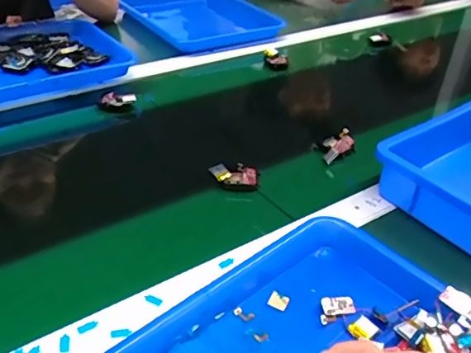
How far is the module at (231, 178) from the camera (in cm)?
55.5
